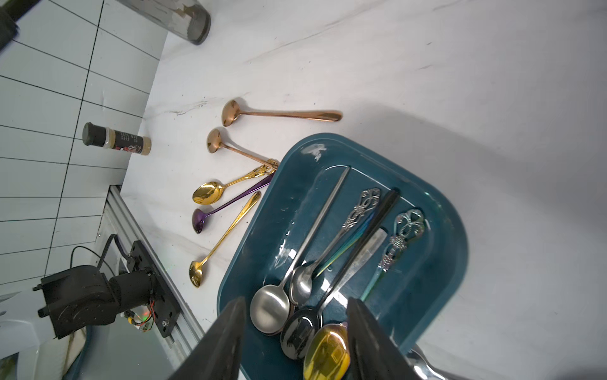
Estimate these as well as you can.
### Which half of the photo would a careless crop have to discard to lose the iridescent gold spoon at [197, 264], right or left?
left

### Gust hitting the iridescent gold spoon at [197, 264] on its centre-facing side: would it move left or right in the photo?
left

